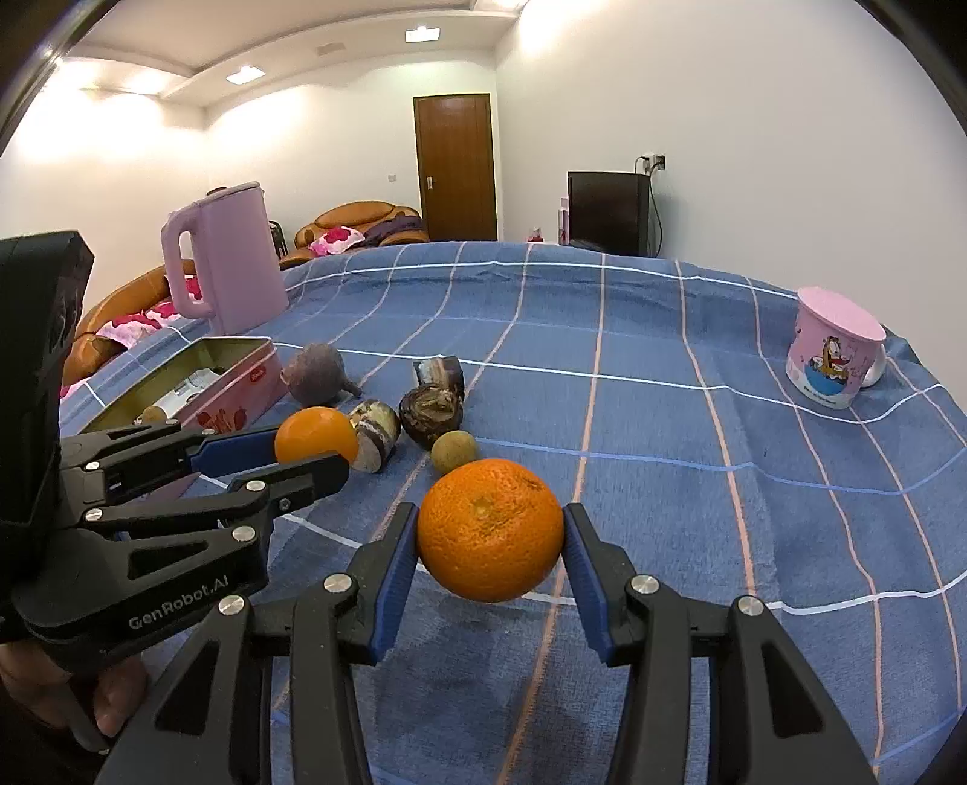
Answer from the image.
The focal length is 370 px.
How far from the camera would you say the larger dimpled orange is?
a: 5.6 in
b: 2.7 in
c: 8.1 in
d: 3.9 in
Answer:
d
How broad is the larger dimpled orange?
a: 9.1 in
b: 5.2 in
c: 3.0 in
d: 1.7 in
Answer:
d
